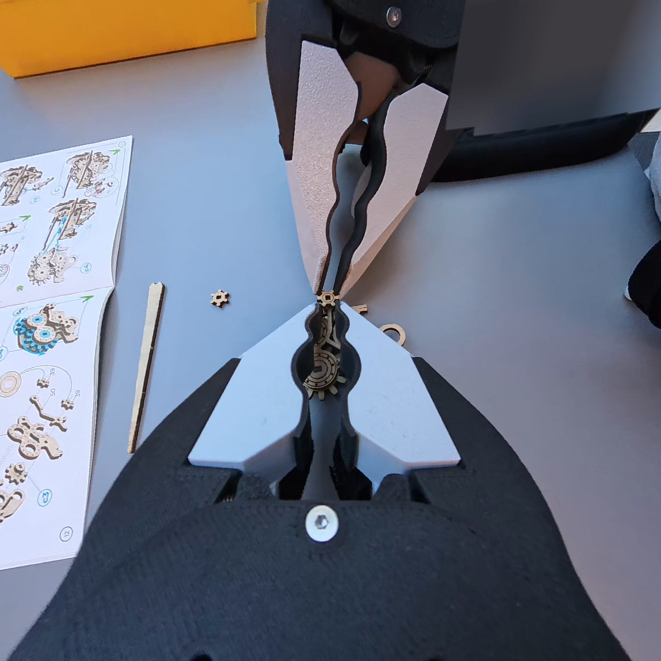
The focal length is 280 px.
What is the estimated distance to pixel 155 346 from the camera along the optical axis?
0.172 m

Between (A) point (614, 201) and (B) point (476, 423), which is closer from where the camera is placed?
(B) point (476, 423)

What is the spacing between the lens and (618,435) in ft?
0.441

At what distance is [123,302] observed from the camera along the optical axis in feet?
0.608

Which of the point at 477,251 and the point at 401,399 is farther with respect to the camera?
the point at 477,251

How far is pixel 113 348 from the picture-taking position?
0.174 meters

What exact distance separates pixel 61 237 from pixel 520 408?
0.325 metres

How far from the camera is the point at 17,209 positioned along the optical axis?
22.4 cm

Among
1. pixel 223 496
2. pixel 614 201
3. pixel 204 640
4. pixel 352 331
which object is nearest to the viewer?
pixel 204 640

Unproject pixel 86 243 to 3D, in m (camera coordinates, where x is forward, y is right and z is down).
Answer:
(0.201, -0.177, -0.063)

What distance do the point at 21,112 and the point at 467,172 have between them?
41.8cm

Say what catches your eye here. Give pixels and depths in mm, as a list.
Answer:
- grey bench (501,322): 160 mm
- instruction booklet (61,322): 177 mm
- wooden stick (146,365): 165 mm
- spare gear (219,298): 178 mm
- gear assembly (323,372): 151 mm

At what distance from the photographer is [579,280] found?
0.538ft

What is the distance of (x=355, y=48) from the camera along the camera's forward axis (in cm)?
12.0

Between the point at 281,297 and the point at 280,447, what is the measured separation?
121 millimetres

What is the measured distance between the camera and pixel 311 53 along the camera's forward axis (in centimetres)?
10.9

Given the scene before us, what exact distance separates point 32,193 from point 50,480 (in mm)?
231

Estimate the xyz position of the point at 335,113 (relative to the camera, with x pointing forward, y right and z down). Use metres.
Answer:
(0.117, 0.002, -0.092)
